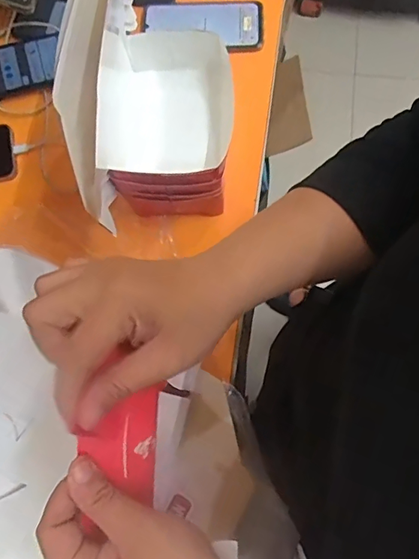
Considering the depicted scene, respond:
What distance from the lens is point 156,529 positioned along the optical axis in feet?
0.864

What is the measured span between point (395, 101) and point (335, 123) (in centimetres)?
21.7

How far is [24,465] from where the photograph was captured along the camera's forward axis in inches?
17.07

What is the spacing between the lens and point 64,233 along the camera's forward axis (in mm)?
544

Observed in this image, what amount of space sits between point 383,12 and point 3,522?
5.676ft

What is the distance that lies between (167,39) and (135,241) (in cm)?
23.6

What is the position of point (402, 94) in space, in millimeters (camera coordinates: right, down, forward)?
(685, -655, 1590)

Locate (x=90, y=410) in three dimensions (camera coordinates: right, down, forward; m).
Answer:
(-0.065, 0.071, 0.250)

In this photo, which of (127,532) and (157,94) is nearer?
(127,532)

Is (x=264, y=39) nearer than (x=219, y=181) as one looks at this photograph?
No

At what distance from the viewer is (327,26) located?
1521 mm

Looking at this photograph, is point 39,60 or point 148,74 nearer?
point 148,74

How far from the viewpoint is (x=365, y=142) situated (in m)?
0.347

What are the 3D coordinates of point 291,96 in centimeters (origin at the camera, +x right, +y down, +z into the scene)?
(18.9, -42.3, 104.4)

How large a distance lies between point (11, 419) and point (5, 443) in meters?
0.022

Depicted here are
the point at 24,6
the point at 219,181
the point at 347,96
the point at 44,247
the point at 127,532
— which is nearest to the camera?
the point at 127,532

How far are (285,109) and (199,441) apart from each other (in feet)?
2.756

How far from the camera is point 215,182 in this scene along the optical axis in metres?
0.484

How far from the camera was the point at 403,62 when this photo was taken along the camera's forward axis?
153.8 cm

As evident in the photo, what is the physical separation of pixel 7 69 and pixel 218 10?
300 mm

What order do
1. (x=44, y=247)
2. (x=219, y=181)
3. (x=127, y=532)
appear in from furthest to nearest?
1. (x=44, y=247)
2. (x=219, y=181)
3. (x=127, y=532)

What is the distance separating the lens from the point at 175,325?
0.254 meters

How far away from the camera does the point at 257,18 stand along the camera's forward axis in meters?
0.610
